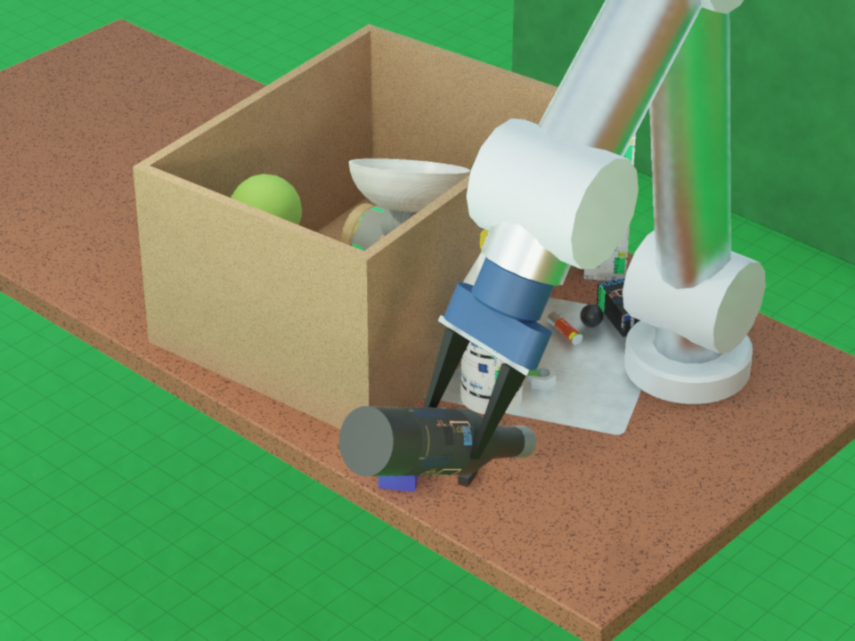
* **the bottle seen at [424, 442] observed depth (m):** 1.79
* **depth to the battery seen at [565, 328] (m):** 2.26
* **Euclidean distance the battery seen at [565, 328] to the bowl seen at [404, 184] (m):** 0.24
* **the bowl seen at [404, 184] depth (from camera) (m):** 2.17
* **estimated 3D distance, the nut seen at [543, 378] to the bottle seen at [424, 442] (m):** 0.42
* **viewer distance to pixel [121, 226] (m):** 2.45
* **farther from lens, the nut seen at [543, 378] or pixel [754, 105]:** pixel [754, 105]
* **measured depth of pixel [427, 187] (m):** 2.18
